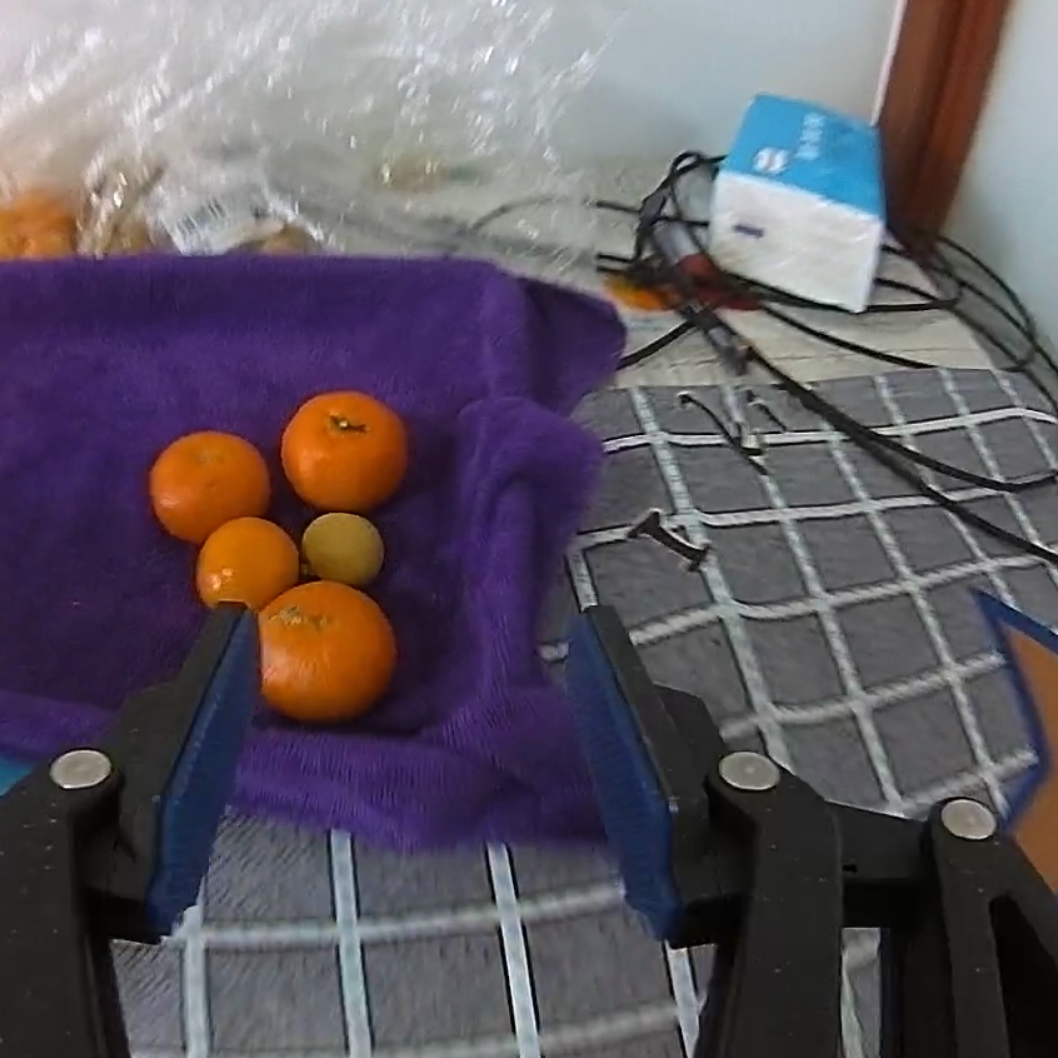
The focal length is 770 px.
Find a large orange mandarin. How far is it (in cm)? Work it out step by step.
Position in the image: (339, 447)
Endpoints: (282, 452), (407, 452)
Span in pixels = 407 - 282 = 125 px
Actual span ≈ 4.1 cm
Depth = focal length × actual span / span in pixels = 770 × 4.1 / 125 = 25.3 cm
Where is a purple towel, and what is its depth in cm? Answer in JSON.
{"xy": [26, 593], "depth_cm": 23.9}
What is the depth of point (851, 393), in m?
0.306
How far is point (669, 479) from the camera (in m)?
0.267
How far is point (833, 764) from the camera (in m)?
0.191
